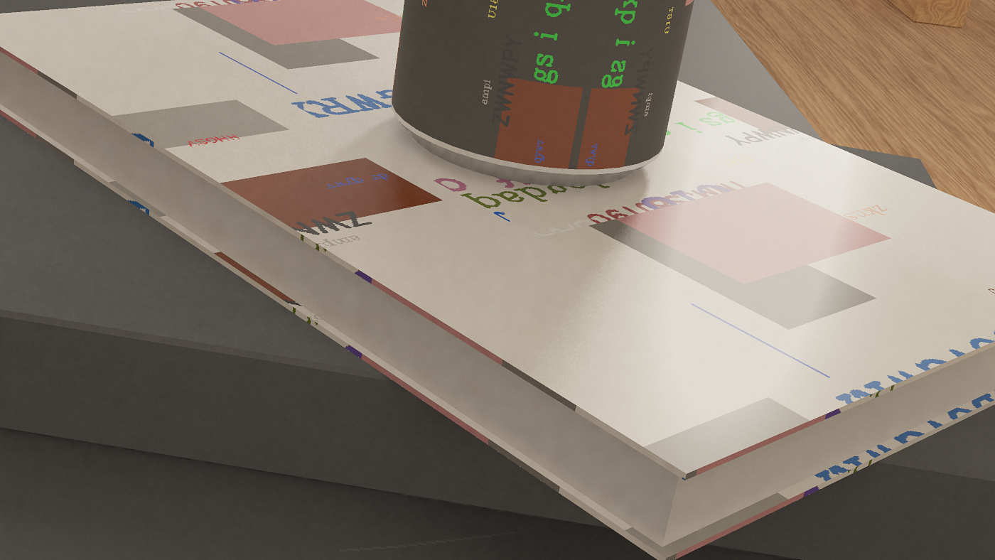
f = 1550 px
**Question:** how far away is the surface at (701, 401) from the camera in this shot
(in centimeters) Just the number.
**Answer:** 21.4

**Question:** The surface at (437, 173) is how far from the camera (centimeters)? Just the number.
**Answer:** 27.9

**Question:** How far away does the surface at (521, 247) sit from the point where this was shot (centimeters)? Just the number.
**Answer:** 25.4

